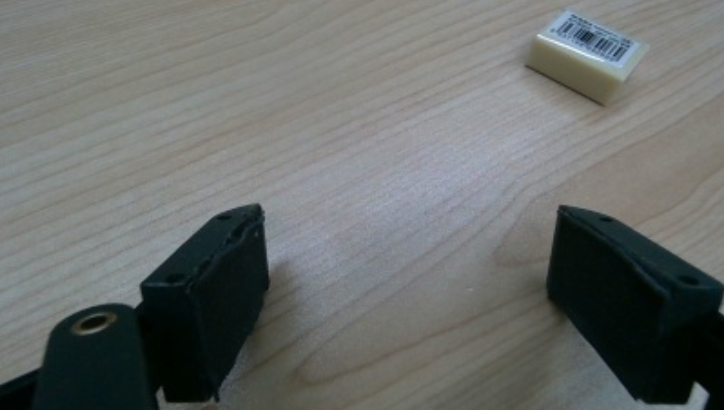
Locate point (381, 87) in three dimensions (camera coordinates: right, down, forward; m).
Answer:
(0.007, -0.041, 0.140)

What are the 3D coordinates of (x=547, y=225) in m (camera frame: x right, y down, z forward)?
(0.054, 0.006, 0.112)

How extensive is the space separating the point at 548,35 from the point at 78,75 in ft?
0.550

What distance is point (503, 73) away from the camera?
0.142 m

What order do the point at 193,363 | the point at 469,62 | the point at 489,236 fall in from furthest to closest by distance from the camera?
1. the point at 469,62
2. the point at 489,236
3. the point at 193,363

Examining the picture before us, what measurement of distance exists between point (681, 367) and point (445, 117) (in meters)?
0.094

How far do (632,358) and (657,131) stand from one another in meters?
0.096

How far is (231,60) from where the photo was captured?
147 millimetres

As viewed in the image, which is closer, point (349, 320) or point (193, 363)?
point (193, 363)

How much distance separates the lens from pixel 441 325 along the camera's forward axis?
0.099 metres

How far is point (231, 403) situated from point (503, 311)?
2.77 inches

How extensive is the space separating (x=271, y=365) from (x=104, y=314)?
44 millimetres

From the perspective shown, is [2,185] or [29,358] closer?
[29,358]

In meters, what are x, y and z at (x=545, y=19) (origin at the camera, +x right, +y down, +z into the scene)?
(0.074, -0.075, 0.157)

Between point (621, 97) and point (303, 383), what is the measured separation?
0.456ft

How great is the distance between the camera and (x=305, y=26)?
156 mm

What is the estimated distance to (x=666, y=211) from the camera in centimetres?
11.4

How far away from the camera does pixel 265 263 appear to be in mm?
98

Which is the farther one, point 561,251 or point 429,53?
point 429,53

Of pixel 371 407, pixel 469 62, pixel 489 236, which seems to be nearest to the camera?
pixel 371 407

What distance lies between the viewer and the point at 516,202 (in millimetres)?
116

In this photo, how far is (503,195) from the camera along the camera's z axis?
0.385 feet

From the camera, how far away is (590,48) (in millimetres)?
129
